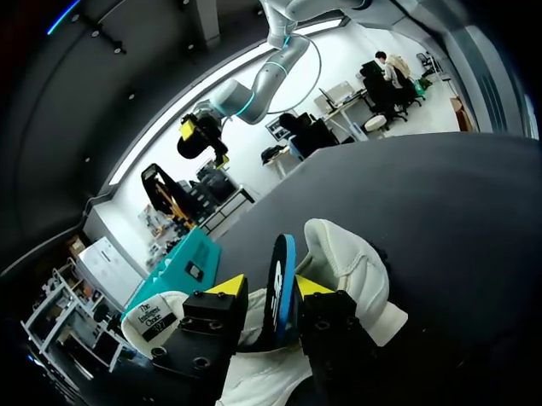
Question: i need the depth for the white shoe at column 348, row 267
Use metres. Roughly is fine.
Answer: 0.1 m

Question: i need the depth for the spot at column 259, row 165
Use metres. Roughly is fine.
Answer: 3.0 m

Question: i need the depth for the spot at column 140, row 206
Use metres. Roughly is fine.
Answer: 2.8 m

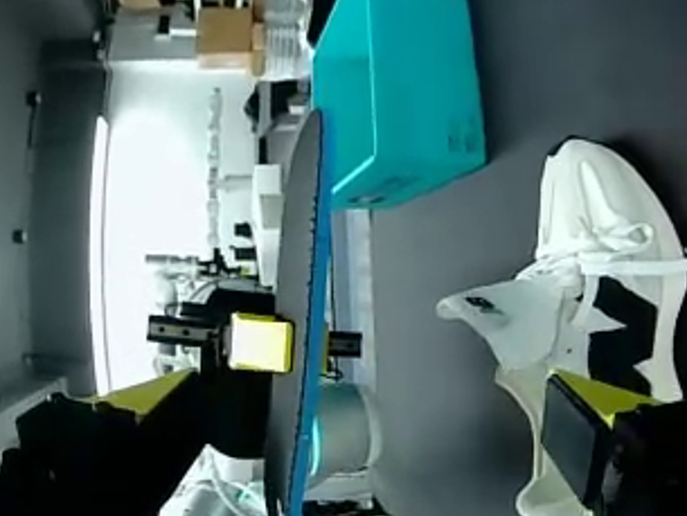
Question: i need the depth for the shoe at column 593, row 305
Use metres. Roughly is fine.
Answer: 0.3 m

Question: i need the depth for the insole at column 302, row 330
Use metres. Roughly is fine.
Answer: 0.2 m

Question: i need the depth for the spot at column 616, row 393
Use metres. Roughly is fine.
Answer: 0.1 m

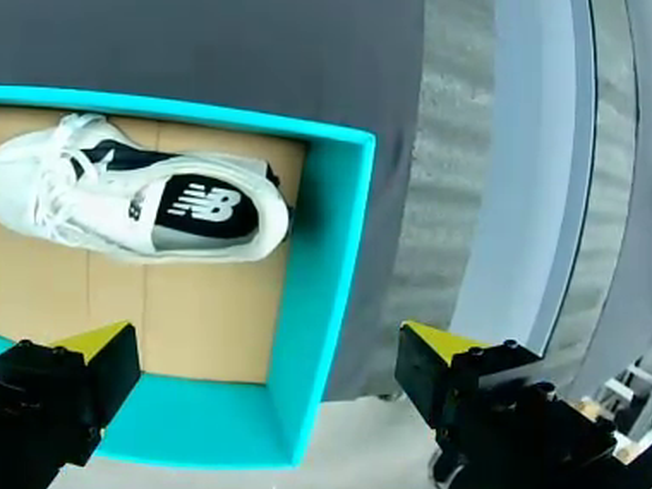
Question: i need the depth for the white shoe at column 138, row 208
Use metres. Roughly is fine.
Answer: 0.2 m

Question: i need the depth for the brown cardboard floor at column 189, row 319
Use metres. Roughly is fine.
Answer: 0.4 m

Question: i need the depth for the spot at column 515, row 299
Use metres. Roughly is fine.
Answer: 0.7 m

